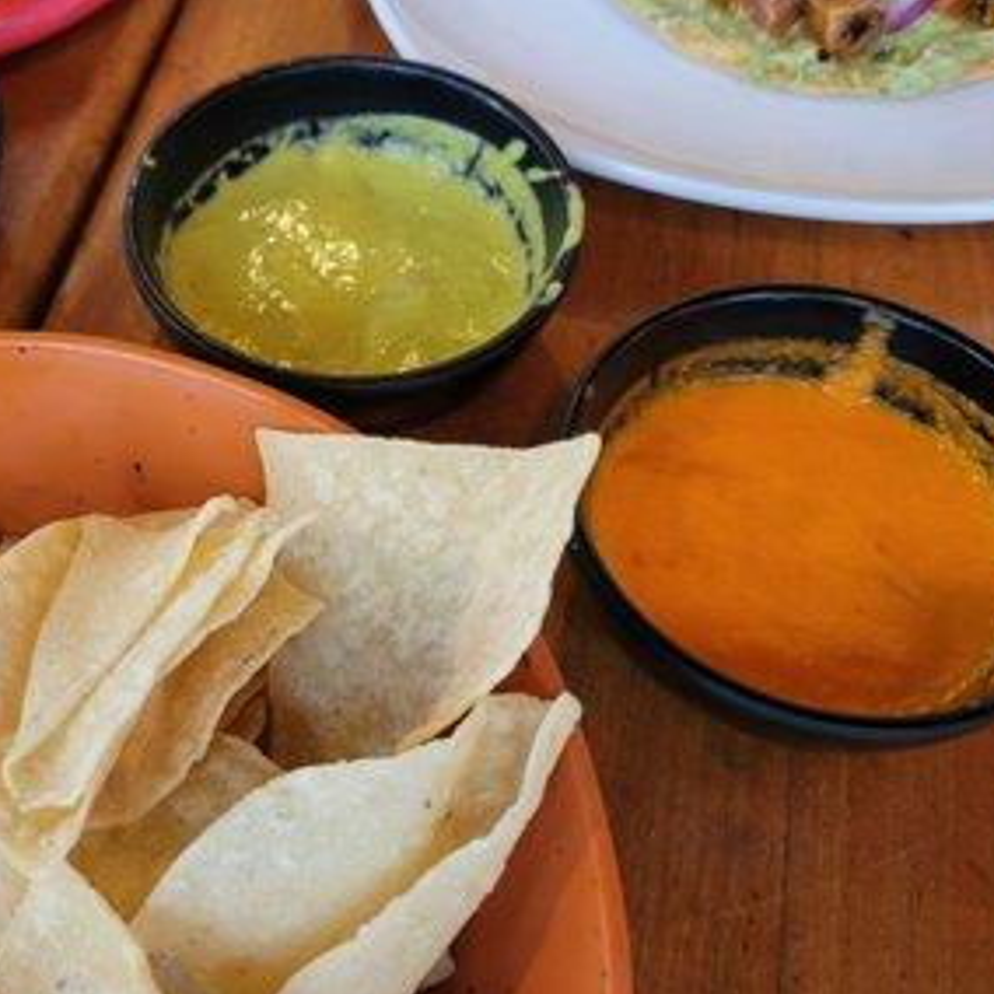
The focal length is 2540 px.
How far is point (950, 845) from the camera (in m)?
0.459
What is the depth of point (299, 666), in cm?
44.7
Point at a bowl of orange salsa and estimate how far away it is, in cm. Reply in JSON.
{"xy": [841, 512], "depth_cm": 49.0}
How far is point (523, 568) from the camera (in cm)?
42.2
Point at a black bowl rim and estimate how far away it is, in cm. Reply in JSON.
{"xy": [806, 712], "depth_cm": 44.0}
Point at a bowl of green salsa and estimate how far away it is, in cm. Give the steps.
Location: (351, 225)
Edge pixels: (127, 225), (579, 229)
Span in pixels = √((579 − 127)² + (229 − 225)²) = 452 px
True span ≈ 9.4 cm
Distance = focal length × true span / span in pixels = 2540 × 9.4 / 452 = 52.8 cm
